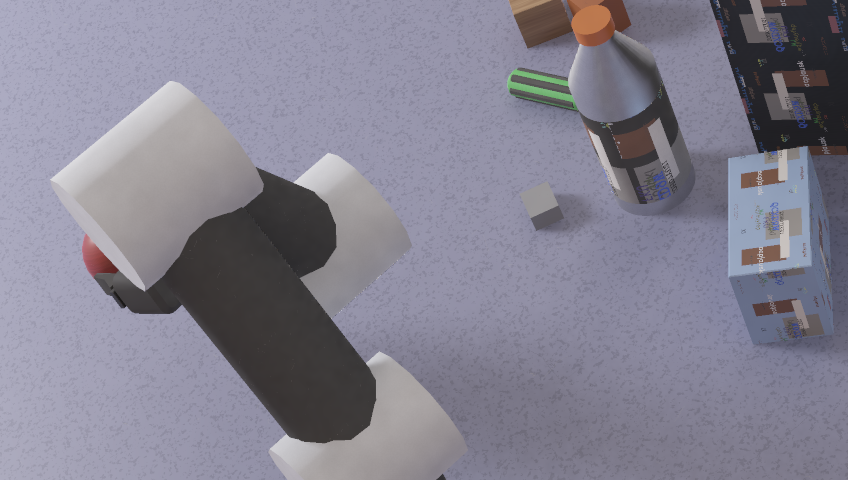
The real-world distance between the block at x=541, y=206 and the bottle at x=628, y=117 is approximately 14 cm.
In this image, the depth of the screwdriver at x=541, y=88 is roughly 170 cm.
The block at x=541, y=206 is at a depth of 162 cm.
